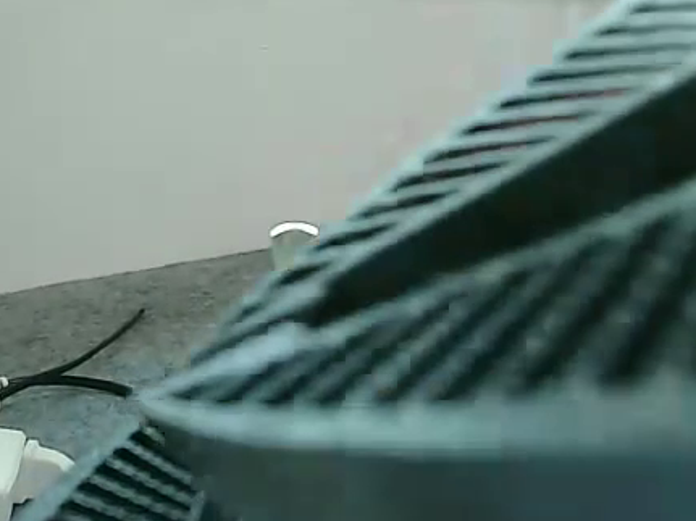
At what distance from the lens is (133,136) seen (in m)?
0.474

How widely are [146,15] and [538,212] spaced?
17.06 inches

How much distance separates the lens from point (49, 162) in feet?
1.484

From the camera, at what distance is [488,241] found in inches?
2.48

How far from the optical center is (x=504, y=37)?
1.991ft

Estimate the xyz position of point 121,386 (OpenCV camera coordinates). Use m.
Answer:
(-0.121, 0.068, 0.388)

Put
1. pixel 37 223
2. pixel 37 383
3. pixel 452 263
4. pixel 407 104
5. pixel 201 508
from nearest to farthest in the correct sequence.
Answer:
pixel 452 263
pixel 201 508
pixel 37 383
pixel 37 223
pixel 407 104

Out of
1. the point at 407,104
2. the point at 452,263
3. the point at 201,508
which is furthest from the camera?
the point at 407,104

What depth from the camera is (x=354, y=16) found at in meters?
0.522

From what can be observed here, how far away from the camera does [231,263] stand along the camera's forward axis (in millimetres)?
550

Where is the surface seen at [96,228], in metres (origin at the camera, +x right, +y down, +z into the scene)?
(-0.171, -0.022, 0.488)

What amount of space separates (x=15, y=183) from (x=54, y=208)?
3.0cm

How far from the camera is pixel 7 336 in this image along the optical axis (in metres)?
0.427

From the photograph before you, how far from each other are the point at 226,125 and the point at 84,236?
0.123 meters

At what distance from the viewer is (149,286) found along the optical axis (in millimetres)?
504

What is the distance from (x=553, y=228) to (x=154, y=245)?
1.580ft

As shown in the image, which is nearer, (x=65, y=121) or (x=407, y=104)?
(x=65, y=121)

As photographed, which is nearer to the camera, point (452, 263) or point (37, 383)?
point (452, 263)

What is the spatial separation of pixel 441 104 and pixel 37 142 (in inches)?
12.47

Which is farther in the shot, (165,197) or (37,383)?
(165,197)

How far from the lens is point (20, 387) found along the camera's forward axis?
376 mm

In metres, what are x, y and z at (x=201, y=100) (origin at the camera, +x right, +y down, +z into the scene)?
(-0.100, -0.108, 0.489)
